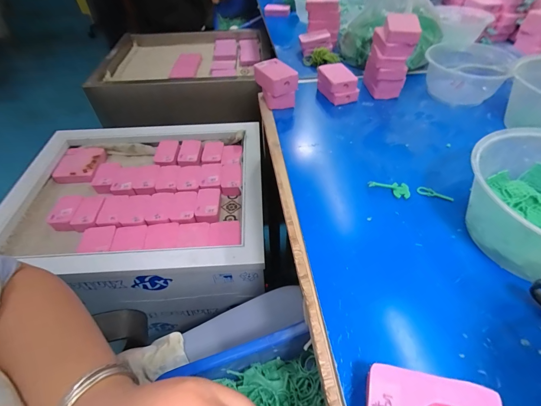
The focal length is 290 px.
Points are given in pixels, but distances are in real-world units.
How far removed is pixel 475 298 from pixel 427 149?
0.221 metres

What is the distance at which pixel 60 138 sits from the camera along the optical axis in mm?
691

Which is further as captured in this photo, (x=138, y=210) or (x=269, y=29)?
(x=269, y=29)

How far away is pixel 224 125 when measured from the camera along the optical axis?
725 mm

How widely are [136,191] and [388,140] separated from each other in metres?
0.485

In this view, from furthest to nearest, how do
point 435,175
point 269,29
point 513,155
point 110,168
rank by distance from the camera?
point 269,29
point 110,168
point 435,175
point 513,155

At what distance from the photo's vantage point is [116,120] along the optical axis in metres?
0.898

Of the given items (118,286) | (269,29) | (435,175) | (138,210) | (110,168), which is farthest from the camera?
(269,29)

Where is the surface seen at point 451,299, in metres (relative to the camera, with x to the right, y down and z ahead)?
(0.163, 0.086, 0.259)

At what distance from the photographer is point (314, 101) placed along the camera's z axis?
0.497 metres

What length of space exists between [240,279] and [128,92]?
0.612 meters

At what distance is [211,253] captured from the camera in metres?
0.480

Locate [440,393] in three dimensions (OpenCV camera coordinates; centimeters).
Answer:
(10.4, 11.7, 17.6)

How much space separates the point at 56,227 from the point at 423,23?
799 millimetres

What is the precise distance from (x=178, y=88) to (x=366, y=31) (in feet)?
1.579

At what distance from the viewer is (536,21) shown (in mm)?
591

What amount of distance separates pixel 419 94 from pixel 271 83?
0.274 meters

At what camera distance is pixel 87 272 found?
1.487 ft

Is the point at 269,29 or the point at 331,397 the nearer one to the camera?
the point at 331,397

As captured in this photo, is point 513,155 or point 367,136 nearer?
point 513,155

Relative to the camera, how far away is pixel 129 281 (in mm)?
484

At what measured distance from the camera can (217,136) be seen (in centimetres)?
70.6

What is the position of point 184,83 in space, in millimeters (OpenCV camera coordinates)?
(-224, -311, 752)
